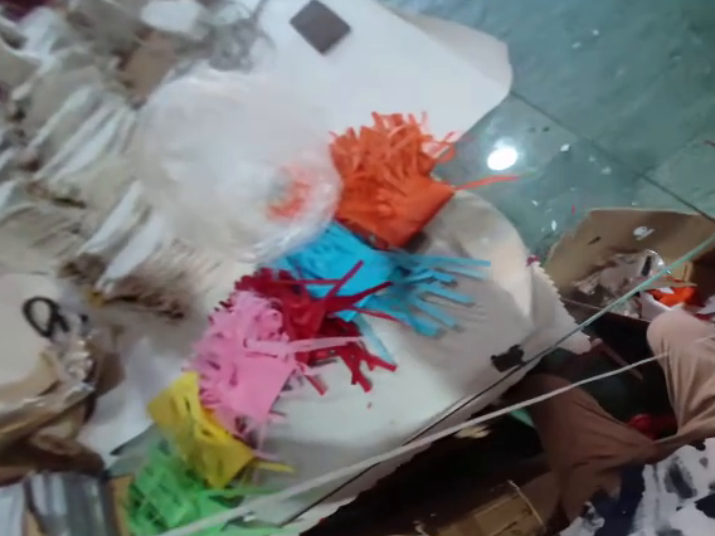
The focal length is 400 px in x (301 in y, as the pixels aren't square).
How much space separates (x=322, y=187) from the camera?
0.63 m

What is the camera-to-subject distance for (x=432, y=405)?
453 mm

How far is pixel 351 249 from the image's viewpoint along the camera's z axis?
1.950ft

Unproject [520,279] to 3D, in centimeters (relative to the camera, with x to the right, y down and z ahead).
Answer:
(19.6, 1.0, 50.4)

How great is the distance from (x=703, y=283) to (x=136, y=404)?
53.45 inches

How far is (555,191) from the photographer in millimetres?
1359

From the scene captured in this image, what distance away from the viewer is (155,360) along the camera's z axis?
0.96m

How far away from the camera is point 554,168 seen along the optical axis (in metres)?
1.41

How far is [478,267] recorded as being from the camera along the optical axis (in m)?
0.49

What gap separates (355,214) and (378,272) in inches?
4.23

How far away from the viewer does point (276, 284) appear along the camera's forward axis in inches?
26.30

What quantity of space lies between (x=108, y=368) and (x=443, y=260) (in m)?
0.78

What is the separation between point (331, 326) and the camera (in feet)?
1.98

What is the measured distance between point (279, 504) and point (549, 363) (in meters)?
0.57

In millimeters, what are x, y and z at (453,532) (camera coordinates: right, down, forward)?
(105, 501, 499)

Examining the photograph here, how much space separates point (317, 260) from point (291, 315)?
105 millimetres

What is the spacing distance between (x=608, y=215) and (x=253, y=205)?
0.72 m

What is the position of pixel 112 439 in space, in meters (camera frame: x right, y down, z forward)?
(-0.416, 0.418, 0.918)
